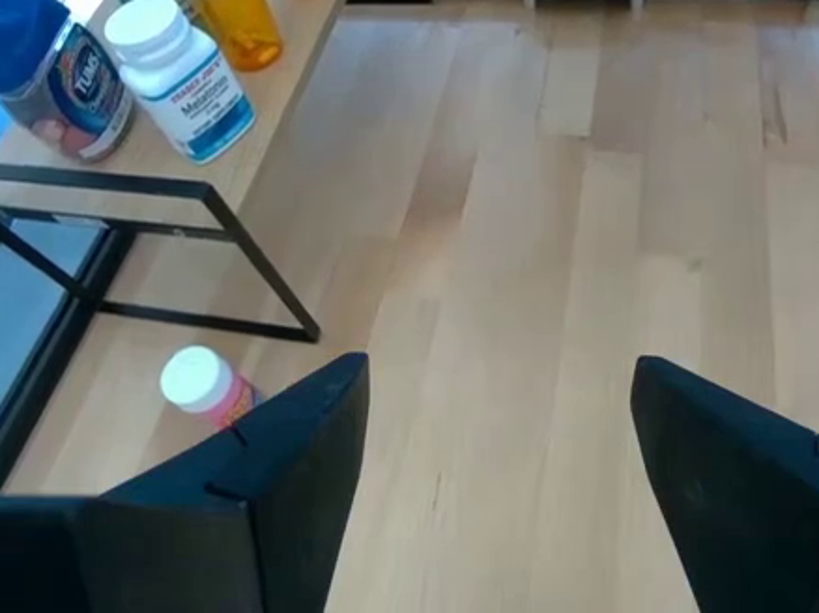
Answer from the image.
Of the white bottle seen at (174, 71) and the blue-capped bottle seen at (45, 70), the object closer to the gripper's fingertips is the white bottle.
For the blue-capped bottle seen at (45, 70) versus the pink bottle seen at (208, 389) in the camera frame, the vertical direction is up.
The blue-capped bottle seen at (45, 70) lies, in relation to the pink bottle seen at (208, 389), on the left side of it in the image.
